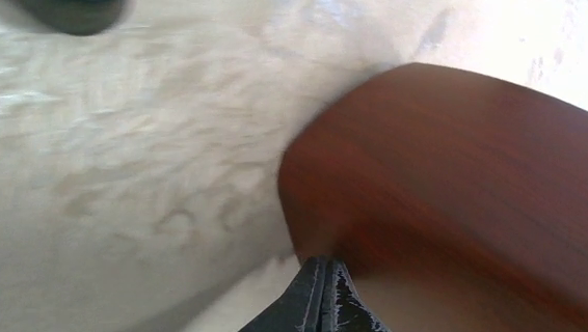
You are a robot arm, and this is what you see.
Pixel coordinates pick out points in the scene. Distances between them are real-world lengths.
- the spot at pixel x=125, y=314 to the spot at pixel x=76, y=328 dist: 1.2 cm
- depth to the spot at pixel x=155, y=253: 12.4 cm
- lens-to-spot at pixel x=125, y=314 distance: 12.1 cm
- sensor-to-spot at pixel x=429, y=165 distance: 12.4 cm
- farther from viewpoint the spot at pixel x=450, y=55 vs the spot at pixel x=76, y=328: the spot at pixel x=450, y=55
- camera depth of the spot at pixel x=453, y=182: 11.8 cm
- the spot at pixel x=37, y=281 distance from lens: 10.3 cm
